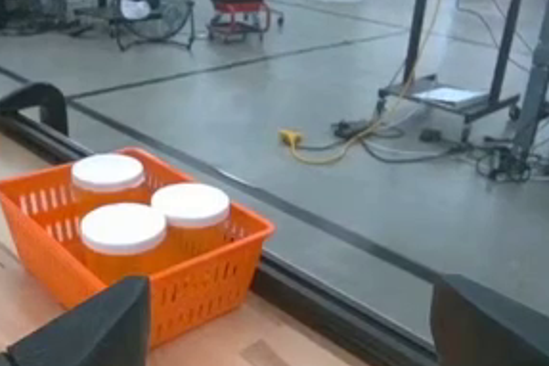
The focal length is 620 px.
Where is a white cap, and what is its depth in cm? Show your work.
Pixel: (123, 228)
Endpoints: (81, 229), (165, 229)
Apparent span = 165 - 81 = 84 px
True span ≈ 4.5 cm
Distance = focal length * true span / apparent span = 620 * 4.5 / 84 = 33.2 cm
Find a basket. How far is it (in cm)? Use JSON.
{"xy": [199, 290], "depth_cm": 34.2}
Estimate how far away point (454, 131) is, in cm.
316.7
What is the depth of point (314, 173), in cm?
265.5
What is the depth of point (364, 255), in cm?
206.3
